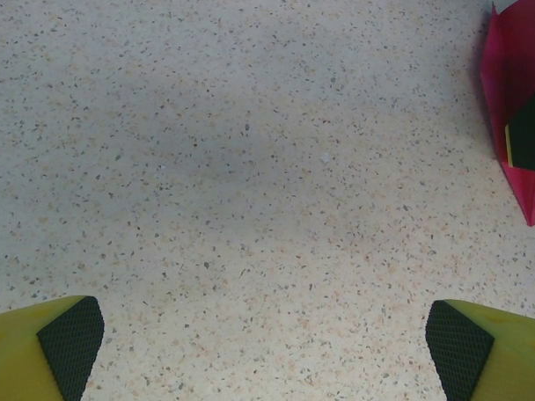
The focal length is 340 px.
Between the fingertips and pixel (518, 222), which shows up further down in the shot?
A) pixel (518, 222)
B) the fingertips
B
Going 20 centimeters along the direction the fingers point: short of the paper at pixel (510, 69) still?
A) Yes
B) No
A
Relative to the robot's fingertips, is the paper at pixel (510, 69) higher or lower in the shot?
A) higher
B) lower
A
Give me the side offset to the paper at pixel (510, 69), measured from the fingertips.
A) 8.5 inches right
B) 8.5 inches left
A
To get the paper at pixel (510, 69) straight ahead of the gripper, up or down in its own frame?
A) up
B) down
A
